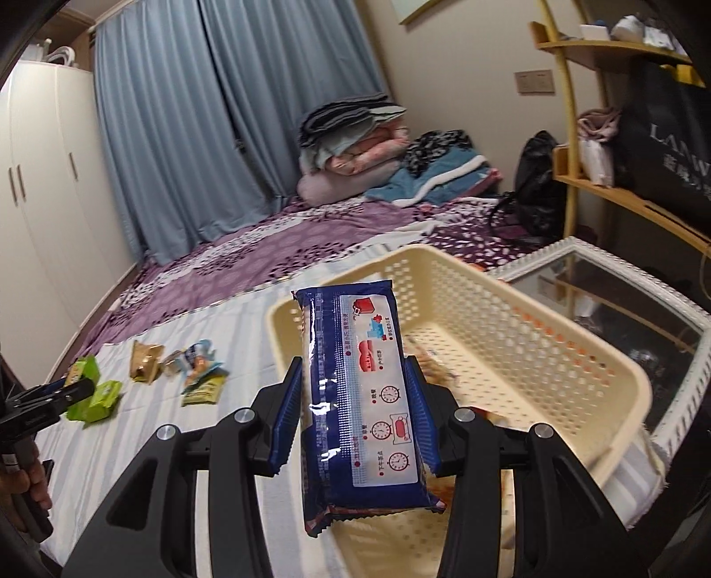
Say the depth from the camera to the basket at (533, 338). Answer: 7.2 in
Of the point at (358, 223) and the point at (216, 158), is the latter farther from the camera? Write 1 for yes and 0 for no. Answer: 1
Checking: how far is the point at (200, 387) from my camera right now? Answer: 13.1 in
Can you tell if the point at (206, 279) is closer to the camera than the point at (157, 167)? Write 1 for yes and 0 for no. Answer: 1
